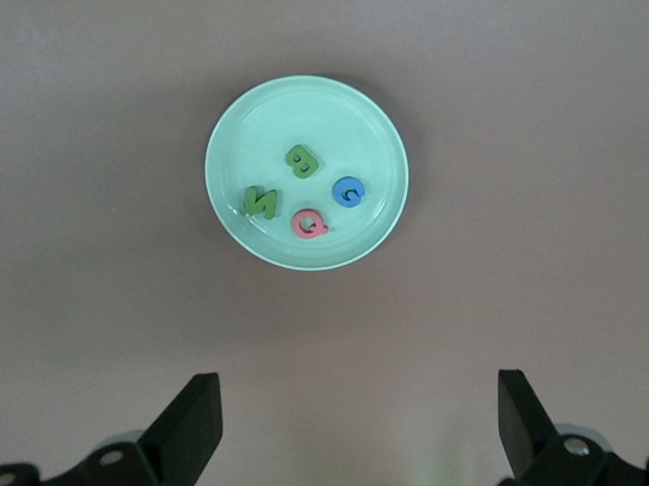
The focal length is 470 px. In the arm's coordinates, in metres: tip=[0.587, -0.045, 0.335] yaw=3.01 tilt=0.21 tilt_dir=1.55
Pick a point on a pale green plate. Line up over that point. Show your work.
Pale green plate: pixel (321, 114)
Spot straight below the gripper: (368, 161)
Offset right in the image ≈ -0.045 m
Offset up in the image ≈ 0.048 m
Image right, in the arm's axes = (cos(yaw), sin(yaw)) = (cos(3.01), sin(3.01)) = (-0.991, 0.131)
Image up, in the arm's axes = (-sin(yaw), cos(yaw)) = (-0.131, -0.991)
Move = offset right × image right + offset up × image up = -0.045 × (-0.991, 0.131) + 0.048 × (-0.131, -0.991) = (0.038, -0.053) m
Target = tip + move = (0.587, -0.045) + (0.038, -0.053) = (0.625, -0.098) m
Length of the move = √(0.038² + (-0.053)²) = 0.065 m
Already lined up (within 0.02 m)? 0.065 ≥ 0.02, so no
